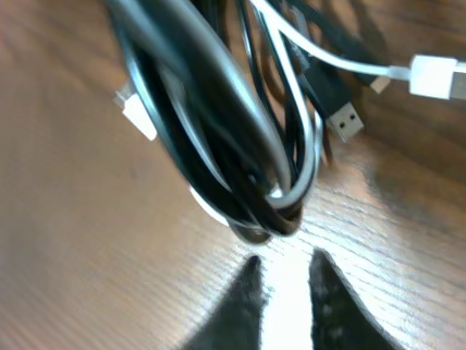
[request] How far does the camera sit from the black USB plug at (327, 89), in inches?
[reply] 5.4 inches
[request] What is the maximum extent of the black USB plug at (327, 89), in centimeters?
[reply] 3.4 centimeters
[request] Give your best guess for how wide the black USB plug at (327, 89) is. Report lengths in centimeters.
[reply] 1.6 centimeters
